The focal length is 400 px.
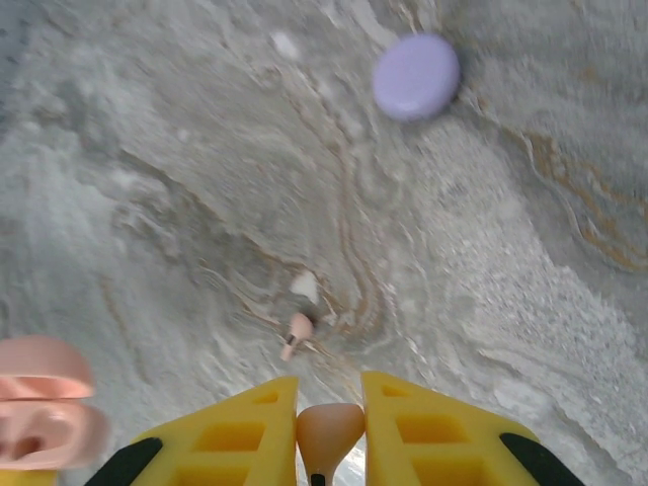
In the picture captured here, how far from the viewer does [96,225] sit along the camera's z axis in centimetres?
38.0

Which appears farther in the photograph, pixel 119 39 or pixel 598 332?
pixel 119 39

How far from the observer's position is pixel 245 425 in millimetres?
71

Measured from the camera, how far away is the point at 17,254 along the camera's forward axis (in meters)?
0.449

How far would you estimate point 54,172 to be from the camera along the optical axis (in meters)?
0.433

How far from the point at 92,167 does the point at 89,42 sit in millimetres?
154

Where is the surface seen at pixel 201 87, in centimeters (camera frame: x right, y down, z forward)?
(-10.4, -13.1, 33.1)

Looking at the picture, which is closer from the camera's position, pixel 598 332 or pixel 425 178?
pixel 598 332

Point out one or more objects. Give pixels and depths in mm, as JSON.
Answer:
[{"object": "table", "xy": [527, 304], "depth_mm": 192}, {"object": "earbud", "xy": [328, 429], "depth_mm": 89}]

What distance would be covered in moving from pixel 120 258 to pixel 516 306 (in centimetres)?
32.1

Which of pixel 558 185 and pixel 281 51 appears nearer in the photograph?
pixel 558 185

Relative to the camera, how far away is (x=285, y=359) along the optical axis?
25.0cm

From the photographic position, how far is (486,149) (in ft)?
0.694

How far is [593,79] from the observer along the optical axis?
19.1 cm

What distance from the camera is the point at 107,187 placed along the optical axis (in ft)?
1.242

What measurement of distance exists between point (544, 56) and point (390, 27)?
0.313ft

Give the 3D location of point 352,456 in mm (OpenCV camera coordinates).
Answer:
(16, 121, 224)

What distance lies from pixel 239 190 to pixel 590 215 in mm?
220
